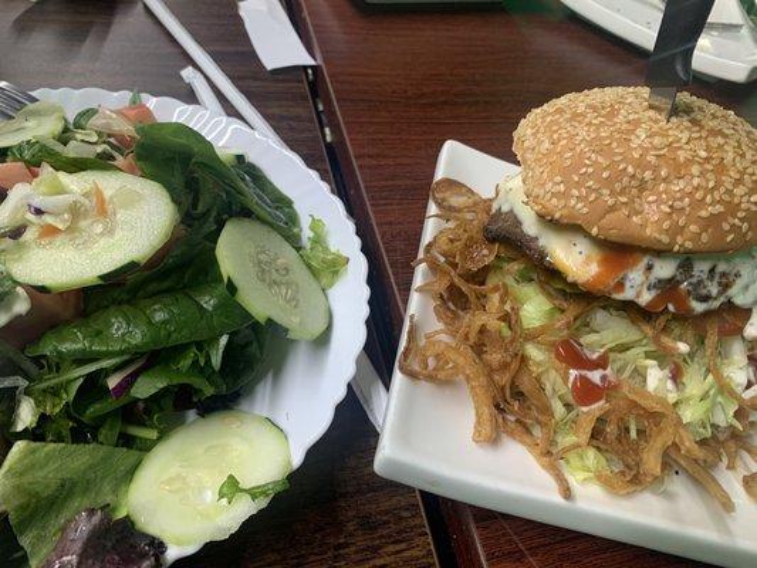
What is the depth value of the spot at pixel [404, 247]? A rough figure will do.
Close to 45 cm.
Is the camera more than 30 cm away from the burger at [604, 293]? Return a boolean.
true
Tell me how far into the scene the lettuce leaf at [146, 324] sits, measured from the camera. A rough figure will do.
Close to 35 cm.
What's the distance from my viewpoint to the cucumber slice at [202, 474]? A rough figure will do.
Depth: 33 cm.
